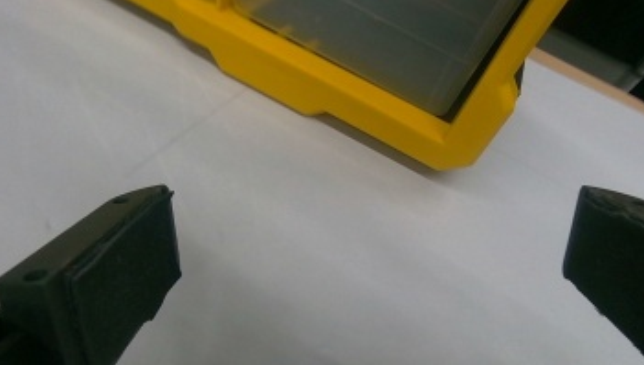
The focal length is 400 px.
**Between the surface at x=567, y=54 and the surface at x=382, y=4, what's the distance, in m? Reply in plain English.**
Looks like 1.476 metres.

**Measure the straight-line distance from the surface at x=474, y=65 to the surface at x=450, y=136. (Unit: m) Reply in plain English.**
Around 0.030 metres, point to point.

**In this picture, how far from the camera is the surface at x=41, y=261, in m? Reply in plain English.**
It's roughly 0.059 metres from the lens.

**Does the camera see the surface at x=567, y=54 from a shorter distance than the surface at x=474, y=65? (Y/N)**
N.

**Does the gap between the lens and the surface at x=382, y=4 exceed 0.1 metres? (Y/N)**
Y.

**closer to camera: the surface at x=450, y=136 or the surface at x=404, y=351? Reply in plain English.**
Looks like the surface at x=404, y=351.

**Estimate the distance from the camera to the surface at x=479, y=13. (Unit: m) Reply in plain English.**
Somewhere near 0.145 metres.

